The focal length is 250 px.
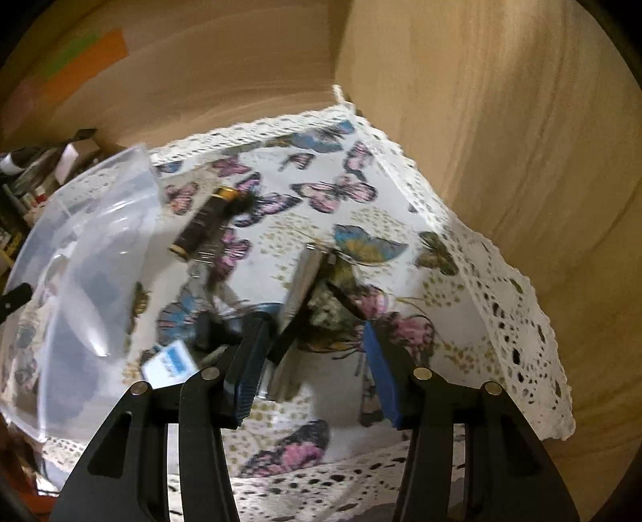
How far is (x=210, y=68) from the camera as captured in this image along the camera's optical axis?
260 millimetres

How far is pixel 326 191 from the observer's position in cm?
22.0

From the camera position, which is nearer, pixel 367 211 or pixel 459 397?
pixel 459 397

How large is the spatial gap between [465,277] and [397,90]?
0.159 m

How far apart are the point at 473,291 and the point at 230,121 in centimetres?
40.5

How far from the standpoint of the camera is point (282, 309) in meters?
0.141

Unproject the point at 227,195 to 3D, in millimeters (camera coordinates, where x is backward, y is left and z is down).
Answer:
(-202, 76, -62)

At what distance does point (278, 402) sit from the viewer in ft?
0.385

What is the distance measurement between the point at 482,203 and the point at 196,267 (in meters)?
0.202

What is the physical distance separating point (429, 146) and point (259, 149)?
20.7 centimetres

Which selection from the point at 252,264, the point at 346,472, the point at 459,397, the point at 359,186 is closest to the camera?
the point at 459,397

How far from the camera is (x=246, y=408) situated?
72mm

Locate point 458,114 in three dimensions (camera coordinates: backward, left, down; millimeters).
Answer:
(-110, -86, -91)

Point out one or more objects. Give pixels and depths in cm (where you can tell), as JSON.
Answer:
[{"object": "cloth", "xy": [522, 305], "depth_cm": 9.1}, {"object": "bin", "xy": [80, 249]}]

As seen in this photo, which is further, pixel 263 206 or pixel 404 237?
pixel 263 206

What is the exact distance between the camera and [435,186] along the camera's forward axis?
0.520ft

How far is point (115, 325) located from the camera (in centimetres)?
14.7

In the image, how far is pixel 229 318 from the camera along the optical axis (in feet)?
0.447
